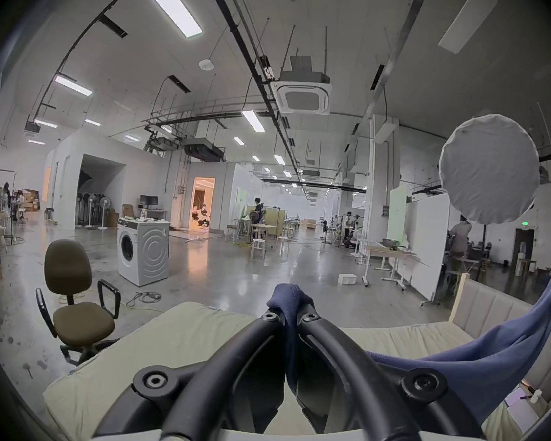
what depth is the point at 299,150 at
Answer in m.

The depth is 8.58 m.

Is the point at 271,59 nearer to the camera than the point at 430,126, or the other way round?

It's the point at 271,59.

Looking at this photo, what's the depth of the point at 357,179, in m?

7.56 m or so.

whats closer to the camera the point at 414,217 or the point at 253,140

The point at 414,217, by the look of it.

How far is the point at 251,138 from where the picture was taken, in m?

7.67 m or so.

